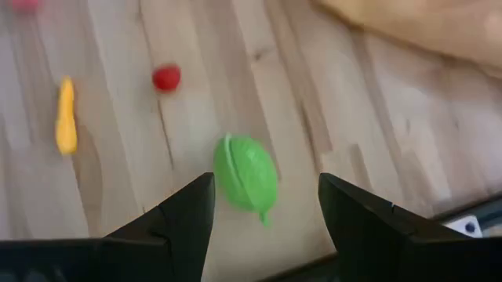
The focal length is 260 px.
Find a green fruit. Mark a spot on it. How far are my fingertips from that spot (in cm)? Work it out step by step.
Where the fingertips would meet: pixel (273, 184), depth ≈ 10.9 cm
Green fruit: pixel (245, 174), depth ≈ 20.2 cm
Forward = object depth − fingertip depth = 20.2 − 10.9 = 9.3 cm
Right of the fingertips ≈ -1.4 cm
Down from the fingertips ≈ 0.8 cm
Distance = √(forward² + right² + down²) = √(9.3² + (-1.4)² + 0.8²) = 9.4 cm
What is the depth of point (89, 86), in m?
0.229
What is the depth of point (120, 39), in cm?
23.6
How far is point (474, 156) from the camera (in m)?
0.278
